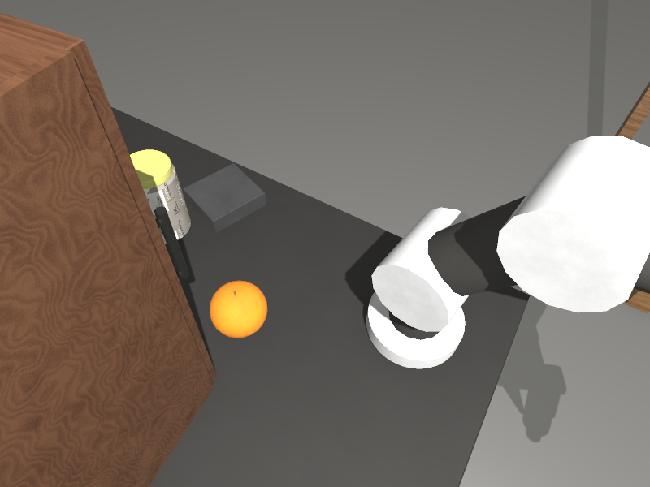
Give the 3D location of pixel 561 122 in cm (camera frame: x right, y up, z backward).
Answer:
(120.0, 61.7, -237.2)

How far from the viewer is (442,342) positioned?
2.099 ft

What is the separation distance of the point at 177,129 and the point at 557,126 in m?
1.888

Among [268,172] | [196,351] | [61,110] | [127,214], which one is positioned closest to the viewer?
[61,110]

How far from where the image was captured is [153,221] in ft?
1.247

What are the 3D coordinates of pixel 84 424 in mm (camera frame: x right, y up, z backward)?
(-199, -150, -388)

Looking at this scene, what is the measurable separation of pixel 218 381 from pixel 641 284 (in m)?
0.501

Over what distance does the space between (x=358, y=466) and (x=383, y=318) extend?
0.193m

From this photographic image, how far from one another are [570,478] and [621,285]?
127.6 cm

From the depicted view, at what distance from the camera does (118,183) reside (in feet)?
1.050

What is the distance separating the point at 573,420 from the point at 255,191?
49.66 inches

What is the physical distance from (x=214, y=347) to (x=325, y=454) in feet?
0.693

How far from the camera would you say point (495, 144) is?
7.386 ft

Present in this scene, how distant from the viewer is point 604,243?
33.7cm

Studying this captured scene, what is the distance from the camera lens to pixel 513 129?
232.5 centimetres

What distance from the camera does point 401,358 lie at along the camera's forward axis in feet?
2.079

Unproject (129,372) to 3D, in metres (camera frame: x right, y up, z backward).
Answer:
(-0.177, -0.117, -0.422)

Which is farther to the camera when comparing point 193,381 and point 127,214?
point 193,381

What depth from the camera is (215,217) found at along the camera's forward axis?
0.773 metres

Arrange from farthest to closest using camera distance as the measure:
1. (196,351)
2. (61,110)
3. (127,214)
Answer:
(196,351)
(127,214)
(61,110)

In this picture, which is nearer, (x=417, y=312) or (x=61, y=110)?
(x=61, y=110)

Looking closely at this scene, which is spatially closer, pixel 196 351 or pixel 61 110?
pixel 61 110

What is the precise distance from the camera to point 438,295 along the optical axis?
19.97 inches
